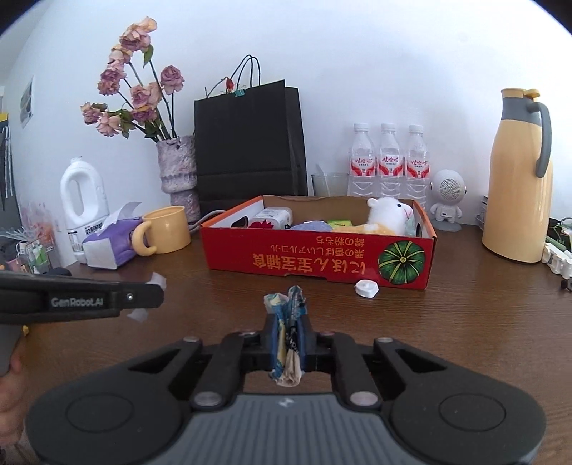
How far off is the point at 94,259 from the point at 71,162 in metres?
0.240

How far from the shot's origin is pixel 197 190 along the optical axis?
0.690m

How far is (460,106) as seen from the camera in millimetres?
451

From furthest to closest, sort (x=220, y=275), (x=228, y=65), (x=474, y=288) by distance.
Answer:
(x=228, y=65), (x=220, y=275), (x=474, y=288)

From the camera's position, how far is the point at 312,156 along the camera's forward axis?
2.059 ft

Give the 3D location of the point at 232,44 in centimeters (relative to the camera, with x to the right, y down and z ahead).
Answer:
(-15.3, -59.4, 55.3)

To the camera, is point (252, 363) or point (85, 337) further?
point (85, 337)

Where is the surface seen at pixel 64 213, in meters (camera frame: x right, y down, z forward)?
(-0.498, -0.100, 0.433)

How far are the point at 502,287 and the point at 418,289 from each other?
14.1 cm

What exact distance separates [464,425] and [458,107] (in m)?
0.675

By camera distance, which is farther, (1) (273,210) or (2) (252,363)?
(1) (273,210)

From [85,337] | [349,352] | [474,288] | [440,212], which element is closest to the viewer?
[349,352]

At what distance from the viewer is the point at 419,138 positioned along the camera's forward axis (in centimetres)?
49.3

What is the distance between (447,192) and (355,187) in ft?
0.690

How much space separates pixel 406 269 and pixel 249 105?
1.552 feet

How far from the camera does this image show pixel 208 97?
585mm

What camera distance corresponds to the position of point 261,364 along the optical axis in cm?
9.1

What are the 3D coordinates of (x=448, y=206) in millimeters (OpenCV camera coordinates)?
(361, -117, 512)

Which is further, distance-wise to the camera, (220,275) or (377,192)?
(377,192)

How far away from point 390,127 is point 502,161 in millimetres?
260

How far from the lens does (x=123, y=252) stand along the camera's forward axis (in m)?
0.453

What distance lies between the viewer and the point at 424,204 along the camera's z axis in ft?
1.759

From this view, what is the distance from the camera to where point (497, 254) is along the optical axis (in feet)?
1.237
